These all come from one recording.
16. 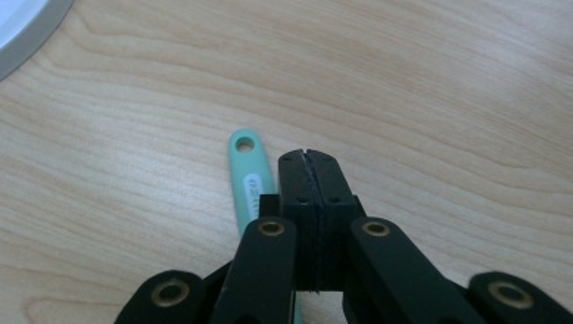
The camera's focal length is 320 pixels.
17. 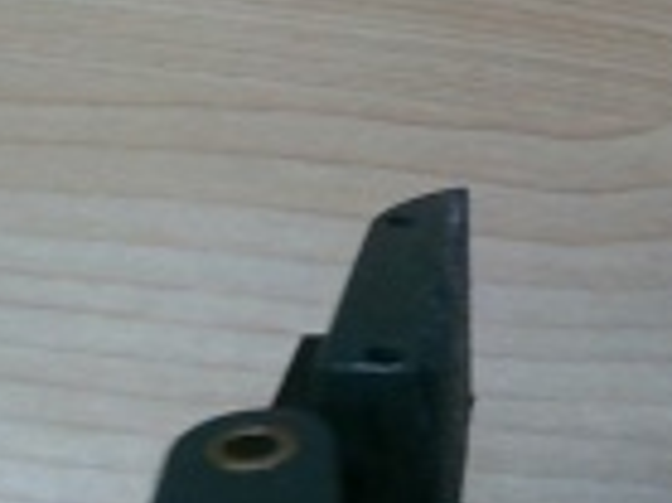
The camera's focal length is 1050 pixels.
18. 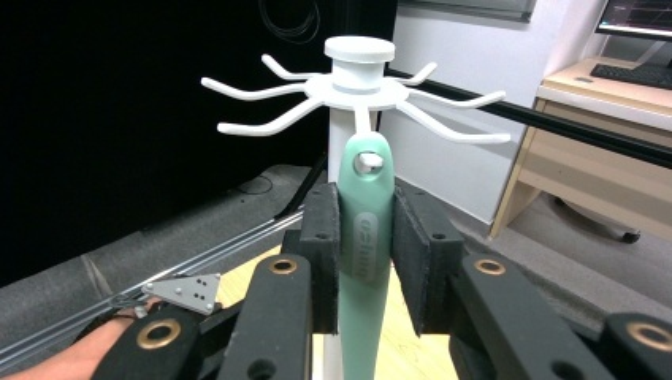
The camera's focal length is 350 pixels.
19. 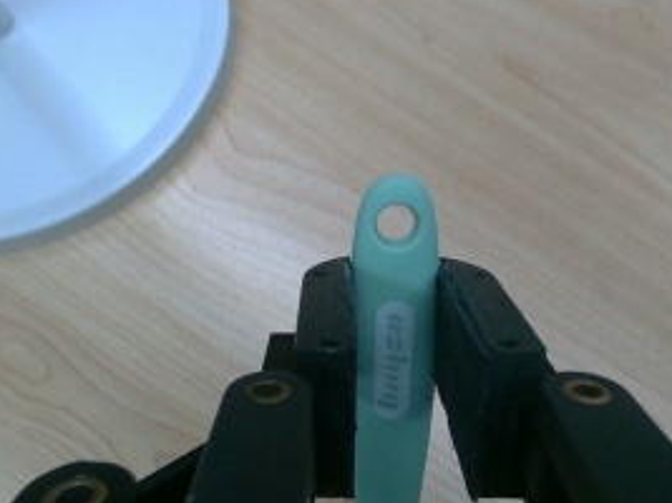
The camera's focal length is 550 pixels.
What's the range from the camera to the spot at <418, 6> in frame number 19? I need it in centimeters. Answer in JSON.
{"estimate_cm": 26.0}

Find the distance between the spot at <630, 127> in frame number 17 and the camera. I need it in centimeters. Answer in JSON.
{"estimate_cm": 16.0}

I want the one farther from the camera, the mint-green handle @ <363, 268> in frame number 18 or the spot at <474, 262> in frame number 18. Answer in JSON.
{"estimate": "mint-green handle @ <363, 268> in frame number 18"}

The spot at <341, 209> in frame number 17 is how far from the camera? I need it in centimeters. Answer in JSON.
{"estimate_cm": 16.2}

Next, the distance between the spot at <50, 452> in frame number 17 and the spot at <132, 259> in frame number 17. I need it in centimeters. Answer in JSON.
{"estimate_cm": 3.0}

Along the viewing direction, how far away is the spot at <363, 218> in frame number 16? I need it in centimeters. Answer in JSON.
{"estimate_cm": 7.8}

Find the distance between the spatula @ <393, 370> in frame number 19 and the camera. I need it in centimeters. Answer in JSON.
{"estimate_cm": 10.8}

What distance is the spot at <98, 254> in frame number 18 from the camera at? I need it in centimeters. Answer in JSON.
{"estimate_cm": 146.8}

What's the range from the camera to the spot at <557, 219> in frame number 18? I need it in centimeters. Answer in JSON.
{"estimate_cm": 173.6}

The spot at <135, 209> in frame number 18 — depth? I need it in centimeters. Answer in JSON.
{"estimate_cm": 139.5}

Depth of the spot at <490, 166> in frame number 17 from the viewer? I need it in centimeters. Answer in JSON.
{"estimate_cm": 16.0}

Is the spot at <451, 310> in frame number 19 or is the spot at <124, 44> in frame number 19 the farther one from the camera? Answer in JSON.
{"estimate": "spot at <124, 44> in frame number 19"}

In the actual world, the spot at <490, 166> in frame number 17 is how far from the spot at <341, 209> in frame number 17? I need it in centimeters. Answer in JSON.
{"estimate_cm": 2.4}

